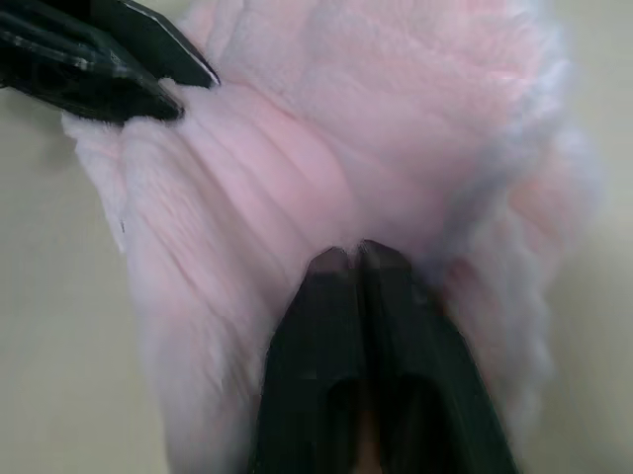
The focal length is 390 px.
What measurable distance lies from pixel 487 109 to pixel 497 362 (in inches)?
2.00

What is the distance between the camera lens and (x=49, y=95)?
0.107 metres

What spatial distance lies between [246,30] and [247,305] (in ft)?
0.318

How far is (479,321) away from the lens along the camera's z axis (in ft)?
0.232

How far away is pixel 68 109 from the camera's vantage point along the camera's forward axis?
0.109 metres

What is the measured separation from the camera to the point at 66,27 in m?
0.104

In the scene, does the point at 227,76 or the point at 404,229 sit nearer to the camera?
the point at 404,229

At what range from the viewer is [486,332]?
2.77 inches

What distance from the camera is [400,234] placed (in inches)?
3.61

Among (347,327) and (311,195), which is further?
(311,195)

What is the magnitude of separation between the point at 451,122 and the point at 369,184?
0.024 meters

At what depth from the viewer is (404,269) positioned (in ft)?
0.233

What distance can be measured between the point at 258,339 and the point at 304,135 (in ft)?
0.195

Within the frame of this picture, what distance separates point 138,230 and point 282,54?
0.070m

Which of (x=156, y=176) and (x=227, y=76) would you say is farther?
(x=227, y=76)

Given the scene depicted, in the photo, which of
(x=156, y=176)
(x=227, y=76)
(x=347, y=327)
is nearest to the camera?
(x=347, y=327)

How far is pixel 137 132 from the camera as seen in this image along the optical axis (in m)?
0.105

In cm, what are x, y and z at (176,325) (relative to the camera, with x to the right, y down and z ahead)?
(-2.4, 1.6, 7.0)

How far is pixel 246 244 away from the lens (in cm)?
9.0

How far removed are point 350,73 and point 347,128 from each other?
15 millimetres

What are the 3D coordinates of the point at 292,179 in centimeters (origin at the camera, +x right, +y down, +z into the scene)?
(-0.5, -1.5, 10.3)

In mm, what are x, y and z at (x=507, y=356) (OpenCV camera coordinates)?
(36, 22, 70)

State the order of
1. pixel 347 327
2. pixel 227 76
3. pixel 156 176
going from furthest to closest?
pixel 227 76 > pixel 156 176 > pixel 347 327
